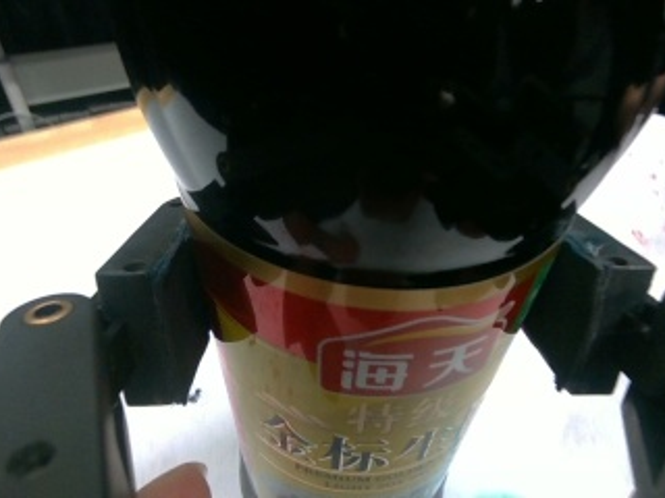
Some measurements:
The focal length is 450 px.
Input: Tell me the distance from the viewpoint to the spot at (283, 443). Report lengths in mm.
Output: Approximately 96mm
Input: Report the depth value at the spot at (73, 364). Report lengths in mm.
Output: Approximately 63mm
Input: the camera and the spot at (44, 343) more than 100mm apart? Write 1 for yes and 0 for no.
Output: 0
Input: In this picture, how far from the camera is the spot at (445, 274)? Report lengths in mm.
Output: Approximately 66mm
